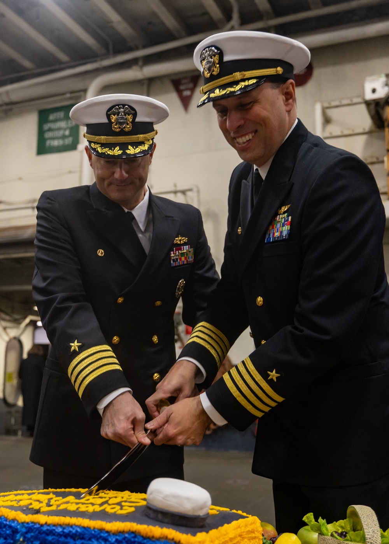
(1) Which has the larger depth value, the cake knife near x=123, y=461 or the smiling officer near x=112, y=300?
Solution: the smiling officer
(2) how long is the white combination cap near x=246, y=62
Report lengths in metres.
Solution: 0.28 meters
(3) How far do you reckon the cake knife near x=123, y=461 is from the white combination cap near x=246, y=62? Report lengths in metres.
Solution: 1.02 meters
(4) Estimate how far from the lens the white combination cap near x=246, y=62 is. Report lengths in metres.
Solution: 2.10 meters
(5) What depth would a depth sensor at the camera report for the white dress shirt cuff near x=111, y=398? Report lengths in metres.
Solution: 2.12 meters
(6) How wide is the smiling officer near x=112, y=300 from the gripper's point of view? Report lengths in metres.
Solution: 0.48 meters
